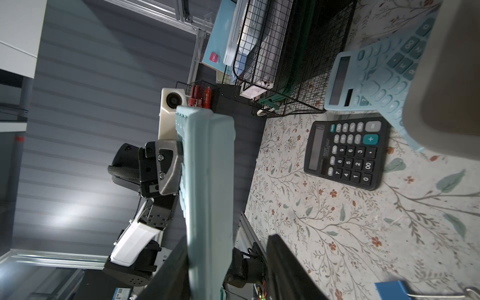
The vertical direction in the picture that takes the black calculator seen at (x=345, y=144) to the light blue calculator seen at (x=372, y=74) is up.
The sideways direction that takes the gripper away from the black calculator seen at (x=345, y=144) is left.
The light blue calculator seen at (x=372, y=74) is, relative to the gripper in this image, on the right.
